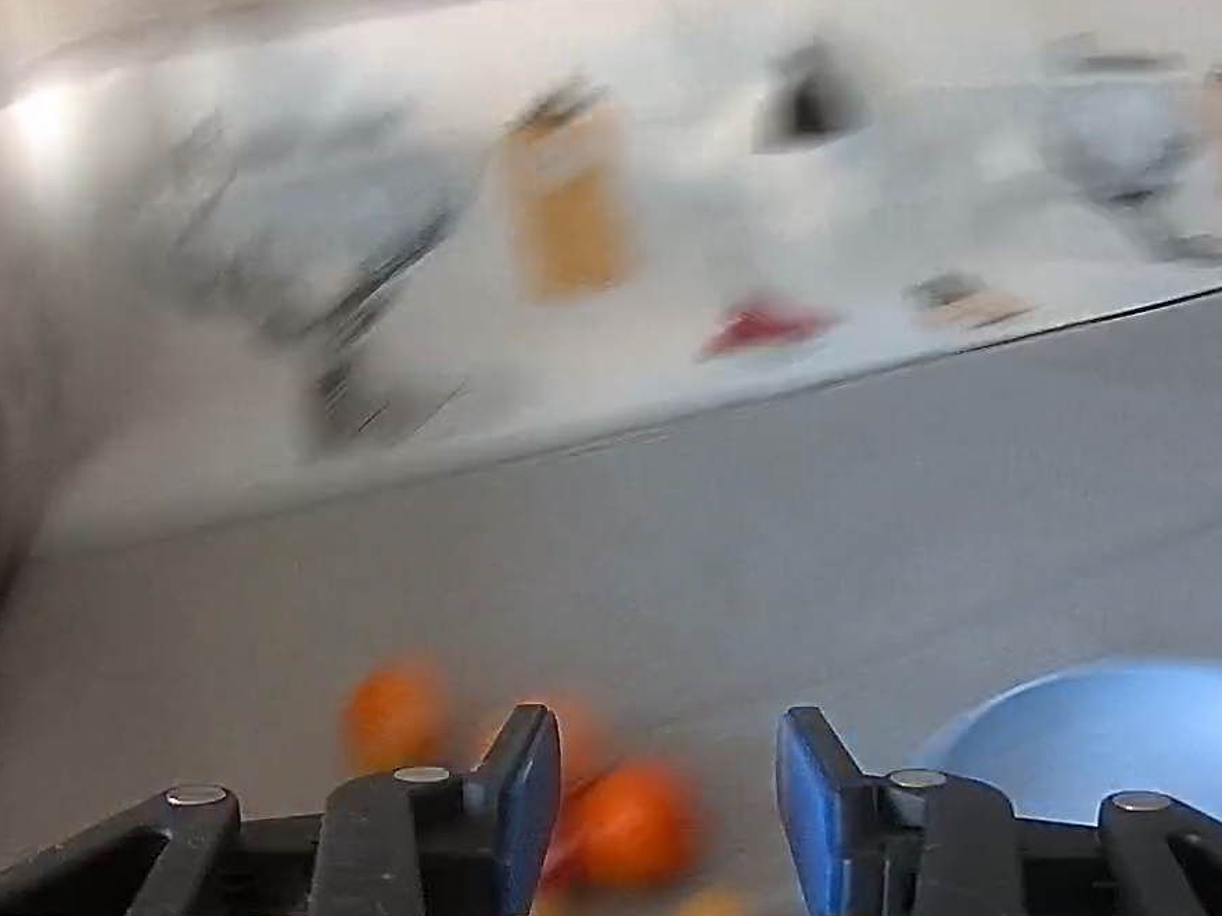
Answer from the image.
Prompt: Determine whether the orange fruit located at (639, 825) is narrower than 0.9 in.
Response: no

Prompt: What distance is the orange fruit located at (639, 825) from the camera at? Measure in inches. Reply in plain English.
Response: Looking through the camera, the orange fruit located at (639, 825) is about 11.3 in away.

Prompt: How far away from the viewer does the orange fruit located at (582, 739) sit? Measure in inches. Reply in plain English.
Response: Looking through the camera, the orange fruit located at (582, 739) is about 12.9 in away.

